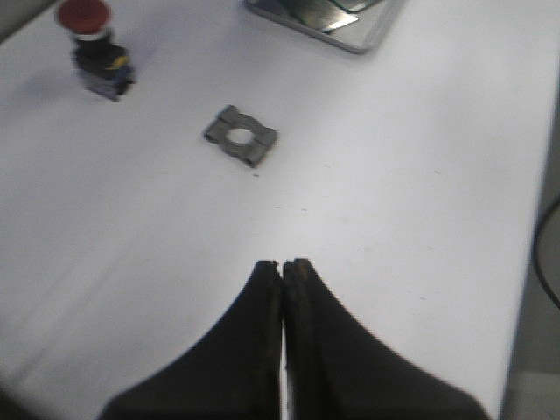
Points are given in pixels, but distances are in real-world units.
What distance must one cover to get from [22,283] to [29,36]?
9.78 inches

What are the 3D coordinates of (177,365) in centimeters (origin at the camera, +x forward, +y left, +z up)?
(6.9, 1.7, -2.8)

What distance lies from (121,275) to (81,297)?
0.089 feet

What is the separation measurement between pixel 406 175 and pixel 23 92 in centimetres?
33.5

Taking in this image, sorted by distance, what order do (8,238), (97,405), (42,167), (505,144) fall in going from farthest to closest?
(505,144) → (42,167) → (8,238) → (97,405)

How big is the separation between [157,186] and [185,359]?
27.7 centimetres

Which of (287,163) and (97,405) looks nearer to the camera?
(97,405)

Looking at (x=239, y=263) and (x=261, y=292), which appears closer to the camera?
(x=261, y=292)

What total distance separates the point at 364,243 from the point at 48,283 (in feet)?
0.727

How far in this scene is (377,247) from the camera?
0.323 metres

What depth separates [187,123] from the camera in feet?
1.218

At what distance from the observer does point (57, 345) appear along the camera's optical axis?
269mm

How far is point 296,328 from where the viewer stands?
0.094 m

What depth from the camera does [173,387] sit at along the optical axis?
0.060 m

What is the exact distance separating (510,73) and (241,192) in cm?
31.0

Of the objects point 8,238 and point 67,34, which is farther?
point 67,34

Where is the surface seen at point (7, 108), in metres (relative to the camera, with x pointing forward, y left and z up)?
(0.362, 0.229, 0.069)

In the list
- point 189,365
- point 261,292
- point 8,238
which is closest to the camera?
point 189,365

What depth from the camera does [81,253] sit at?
11.88 inches

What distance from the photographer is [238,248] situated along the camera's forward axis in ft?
1.028

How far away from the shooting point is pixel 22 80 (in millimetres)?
379

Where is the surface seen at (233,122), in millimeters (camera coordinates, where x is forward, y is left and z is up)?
(364, 40, 58)

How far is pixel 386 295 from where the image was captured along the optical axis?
30.4 centimetres
